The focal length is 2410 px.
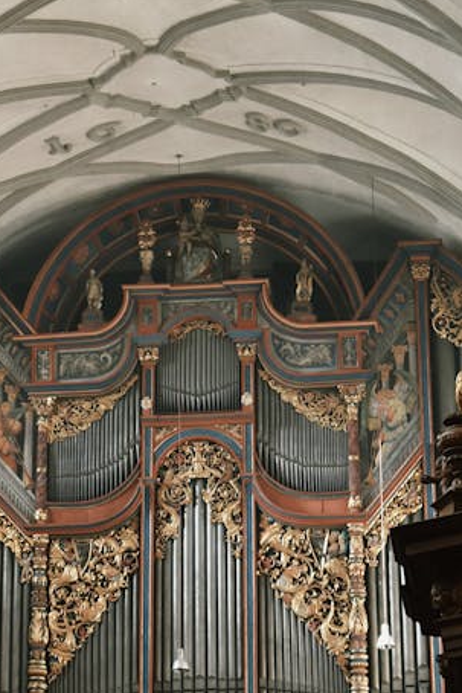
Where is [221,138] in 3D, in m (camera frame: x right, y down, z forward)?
(-0.09, -2.11, 24.46)

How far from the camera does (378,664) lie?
2304cm

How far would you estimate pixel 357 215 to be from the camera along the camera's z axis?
25.4 meters

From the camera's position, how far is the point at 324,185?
2504cm

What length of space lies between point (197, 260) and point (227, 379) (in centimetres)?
141

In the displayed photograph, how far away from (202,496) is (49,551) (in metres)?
1.60

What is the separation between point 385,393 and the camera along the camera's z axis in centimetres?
2422

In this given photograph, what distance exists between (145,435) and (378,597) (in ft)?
9.38

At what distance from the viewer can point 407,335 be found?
24.2 m

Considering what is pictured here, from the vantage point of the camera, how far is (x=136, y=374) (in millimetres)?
24466

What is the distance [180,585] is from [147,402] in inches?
74.4

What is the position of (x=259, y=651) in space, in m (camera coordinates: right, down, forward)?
(0.28, 2.93, 23.26)

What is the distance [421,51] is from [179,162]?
436 centimetres

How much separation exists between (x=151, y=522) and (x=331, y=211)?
4.00 metres

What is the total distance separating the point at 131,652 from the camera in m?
23.4

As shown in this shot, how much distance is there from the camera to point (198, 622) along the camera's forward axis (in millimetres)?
23418

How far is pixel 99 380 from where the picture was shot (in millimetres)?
24453

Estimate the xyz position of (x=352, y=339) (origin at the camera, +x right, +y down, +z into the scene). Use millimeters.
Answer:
(1229, -69, 24260)
